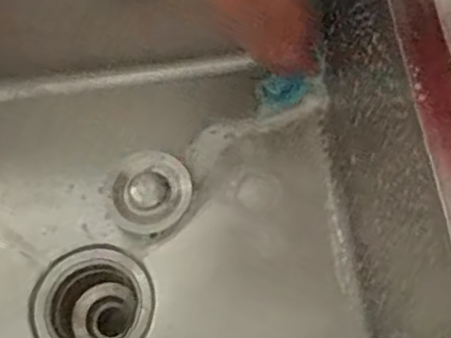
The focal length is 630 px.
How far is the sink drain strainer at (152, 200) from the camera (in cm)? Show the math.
Edges: (151, 151), (151, 239)
Physical size: about 8.7 cm
Size in pixels = 239 - 151 = 88 px
Distance = focal length * physical size / size in pixels = 630 * 8.7 / 88 = 62.3 cm
